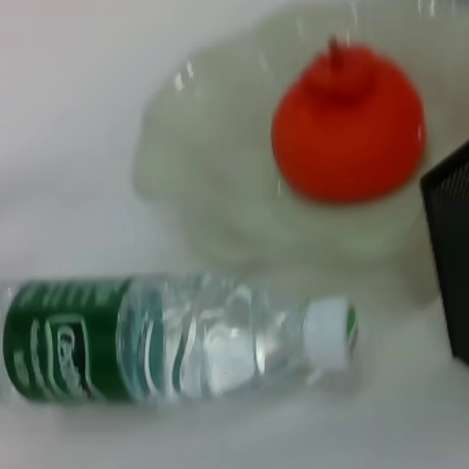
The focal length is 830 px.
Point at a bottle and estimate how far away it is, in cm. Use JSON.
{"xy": [141, 339], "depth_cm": 35.6}
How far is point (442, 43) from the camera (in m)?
0.493
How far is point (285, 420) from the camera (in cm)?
37.3
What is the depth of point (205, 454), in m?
0.370
